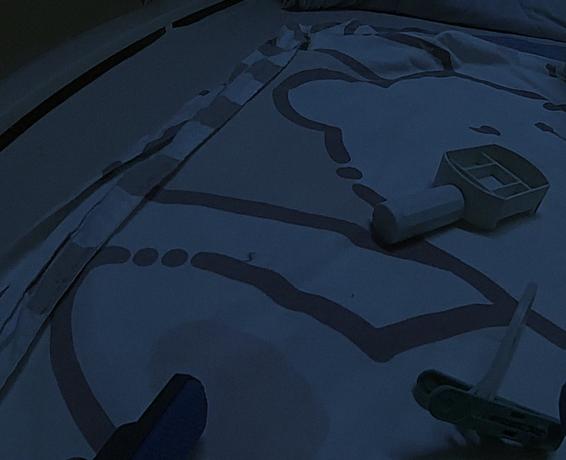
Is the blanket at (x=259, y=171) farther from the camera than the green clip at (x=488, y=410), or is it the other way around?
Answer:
blanket
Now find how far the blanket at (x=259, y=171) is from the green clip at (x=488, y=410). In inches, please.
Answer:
6.6
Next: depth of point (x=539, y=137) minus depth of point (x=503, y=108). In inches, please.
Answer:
-1.7
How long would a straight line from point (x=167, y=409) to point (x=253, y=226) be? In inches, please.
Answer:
4.3
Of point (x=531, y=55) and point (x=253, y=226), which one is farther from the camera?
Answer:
point (x=531, y=55)
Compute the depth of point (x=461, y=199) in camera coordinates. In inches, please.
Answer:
7.8
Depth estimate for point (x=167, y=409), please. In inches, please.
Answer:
3.8
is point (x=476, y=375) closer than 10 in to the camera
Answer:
yes
